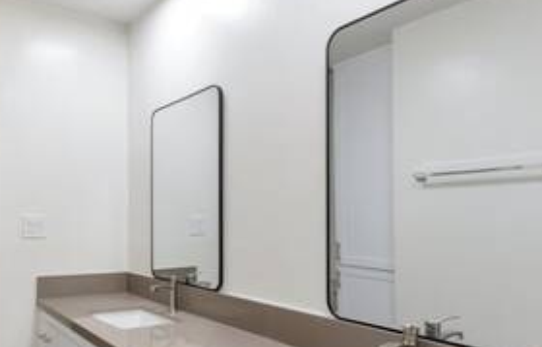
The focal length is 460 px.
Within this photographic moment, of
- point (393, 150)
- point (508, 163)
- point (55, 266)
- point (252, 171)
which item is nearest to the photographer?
point (508, 163)

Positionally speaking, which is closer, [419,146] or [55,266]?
[419,146]

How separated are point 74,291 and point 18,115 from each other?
102 cm

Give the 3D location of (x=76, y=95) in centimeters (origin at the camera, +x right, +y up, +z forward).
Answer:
(-113, 44, 252)

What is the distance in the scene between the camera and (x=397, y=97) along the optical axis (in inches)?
56.7

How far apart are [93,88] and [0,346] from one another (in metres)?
1.53

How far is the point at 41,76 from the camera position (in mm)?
2382

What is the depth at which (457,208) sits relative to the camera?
4.26ft

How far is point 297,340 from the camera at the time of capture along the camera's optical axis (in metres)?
1.56

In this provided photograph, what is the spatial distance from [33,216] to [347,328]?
5.76 feet

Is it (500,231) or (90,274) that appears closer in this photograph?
(500,231)

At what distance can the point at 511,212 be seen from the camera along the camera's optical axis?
3.93 feet

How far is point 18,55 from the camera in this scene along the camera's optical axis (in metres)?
2.32

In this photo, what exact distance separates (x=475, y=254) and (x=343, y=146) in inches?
19.2

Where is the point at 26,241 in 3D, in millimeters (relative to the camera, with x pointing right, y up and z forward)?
(-1340, -368, 2252)

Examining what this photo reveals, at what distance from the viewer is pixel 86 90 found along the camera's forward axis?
2.56 metres

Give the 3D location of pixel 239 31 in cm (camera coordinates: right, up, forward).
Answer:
(-16, 57, 198)

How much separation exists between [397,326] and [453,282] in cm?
19

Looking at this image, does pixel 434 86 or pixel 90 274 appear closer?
pixel 434 86

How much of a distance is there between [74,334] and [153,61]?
1.50m

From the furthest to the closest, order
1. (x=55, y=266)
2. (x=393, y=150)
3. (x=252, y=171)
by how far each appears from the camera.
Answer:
(x=55, y=266) > (x=252, y=171) > (x=393, y=150)

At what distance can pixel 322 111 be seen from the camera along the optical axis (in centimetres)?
163

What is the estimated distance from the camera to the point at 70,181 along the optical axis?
8.05 ft
